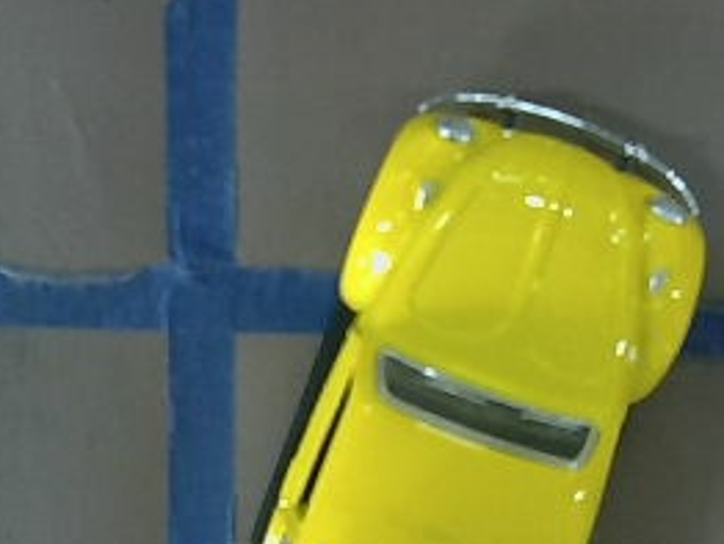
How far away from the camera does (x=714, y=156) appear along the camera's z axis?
0.191 metres

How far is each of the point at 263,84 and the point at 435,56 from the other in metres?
0.026

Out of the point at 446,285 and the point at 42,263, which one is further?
the point at 42,263

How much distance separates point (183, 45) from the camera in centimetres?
19.4

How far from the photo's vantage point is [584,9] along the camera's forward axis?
7.53 inches

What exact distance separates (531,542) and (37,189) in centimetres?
9.1

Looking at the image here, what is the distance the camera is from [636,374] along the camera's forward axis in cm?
16.5

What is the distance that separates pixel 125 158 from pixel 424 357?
6.1 cm

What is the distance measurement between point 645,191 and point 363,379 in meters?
0.046

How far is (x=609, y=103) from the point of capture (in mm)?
192

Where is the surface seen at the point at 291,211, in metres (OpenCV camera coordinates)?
(-0.010, -0.009, 0.194)

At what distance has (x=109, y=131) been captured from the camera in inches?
7.68

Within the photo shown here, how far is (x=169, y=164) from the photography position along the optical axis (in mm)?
195

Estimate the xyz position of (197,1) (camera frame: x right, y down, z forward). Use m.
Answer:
(-0.024, -0.040, 0.194)

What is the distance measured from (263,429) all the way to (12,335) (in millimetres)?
40

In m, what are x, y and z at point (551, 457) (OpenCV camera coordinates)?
(0.024, 0.023, 0.159)

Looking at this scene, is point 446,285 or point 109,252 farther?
point 109,252

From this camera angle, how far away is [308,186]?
0.194 meters

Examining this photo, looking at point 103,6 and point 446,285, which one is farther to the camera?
point 103,6

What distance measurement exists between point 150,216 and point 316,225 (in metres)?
0.025

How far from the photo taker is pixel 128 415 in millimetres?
197
